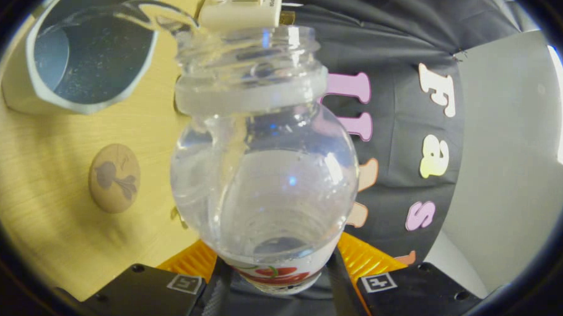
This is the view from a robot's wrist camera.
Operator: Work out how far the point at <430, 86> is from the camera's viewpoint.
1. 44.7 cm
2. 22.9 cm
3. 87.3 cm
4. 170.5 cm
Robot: 3.
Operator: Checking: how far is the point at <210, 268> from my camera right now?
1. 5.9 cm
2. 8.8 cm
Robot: 2.
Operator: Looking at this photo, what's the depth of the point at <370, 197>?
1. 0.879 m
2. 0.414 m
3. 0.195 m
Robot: 1.
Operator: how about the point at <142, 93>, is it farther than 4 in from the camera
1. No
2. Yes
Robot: 2.
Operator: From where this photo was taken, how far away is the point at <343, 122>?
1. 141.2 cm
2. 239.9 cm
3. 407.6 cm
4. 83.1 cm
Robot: 4.
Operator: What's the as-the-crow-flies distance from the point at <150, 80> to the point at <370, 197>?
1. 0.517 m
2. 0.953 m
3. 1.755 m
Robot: 2.
